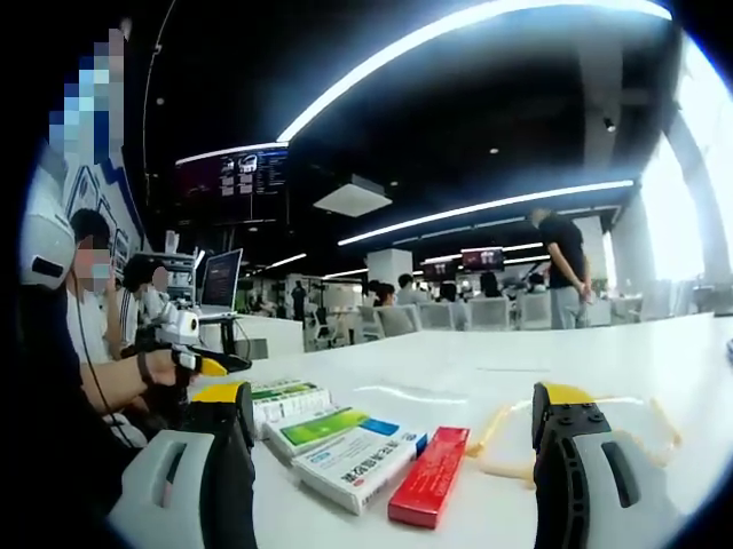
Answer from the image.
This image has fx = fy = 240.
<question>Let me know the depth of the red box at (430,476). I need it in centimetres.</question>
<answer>Roughly 15.5 cm.</answer>
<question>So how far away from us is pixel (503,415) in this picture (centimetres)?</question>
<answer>It's 28.1 cm away.</answer>
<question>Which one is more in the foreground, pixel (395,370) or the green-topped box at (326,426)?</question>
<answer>The nearer one is the green-topped box at (326,426).</answer>
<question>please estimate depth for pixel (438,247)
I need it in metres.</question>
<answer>Roughly 5.411 m.</answer>
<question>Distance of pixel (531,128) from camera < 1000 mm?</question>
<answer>no</answer>
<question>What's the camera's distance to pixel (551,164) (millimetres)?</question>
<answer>2862 mm.</answer>
